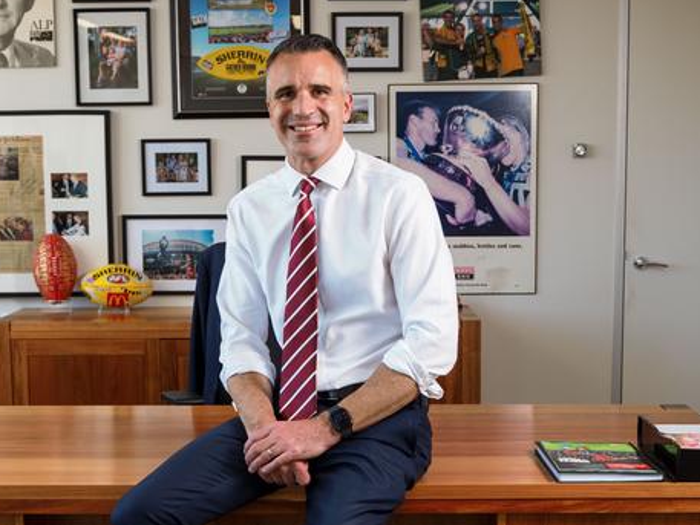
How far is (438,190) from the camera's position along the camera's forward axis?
4070 mm

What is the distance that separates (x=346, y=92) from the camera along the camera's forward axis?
211cm

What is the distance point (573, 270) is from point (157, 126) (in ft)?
6.36

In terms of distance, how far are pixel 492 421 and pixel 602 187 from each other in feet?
6.94

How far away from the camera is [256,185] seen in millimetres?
2216

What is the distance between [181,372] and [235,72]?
1.31 meters

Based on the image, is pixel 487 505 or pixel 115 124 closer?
pixel 487 505

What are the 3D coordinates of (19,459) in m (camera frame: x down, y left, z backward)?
(0.42, 0.70, -1.92)

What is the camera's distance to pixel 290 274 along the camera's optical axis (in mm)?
2010

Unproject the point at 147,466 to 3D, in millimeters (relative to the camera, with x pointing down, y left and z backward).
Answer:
(424, 421, -1899)

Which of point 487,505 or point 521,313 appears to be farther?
point 521,313

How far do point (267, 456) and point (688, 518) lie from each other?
0.84m

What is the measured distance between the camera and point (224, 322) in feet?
7.16

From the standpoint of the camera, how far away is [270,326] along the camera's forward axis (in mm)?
2225

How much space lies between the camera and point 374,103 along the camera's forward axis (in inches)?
157

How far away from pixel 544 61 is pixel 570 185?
0.55 metres

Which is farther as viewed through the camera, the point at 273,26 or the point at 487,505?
the point at 273,26

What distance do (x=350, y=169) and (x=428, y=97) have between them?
6.60 ft

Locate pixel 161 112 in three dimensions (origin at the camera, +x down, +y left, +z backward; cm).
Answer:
(-65, 82, -398)

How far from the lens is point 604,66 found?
4059mm

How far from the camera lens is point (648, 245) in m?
4.12
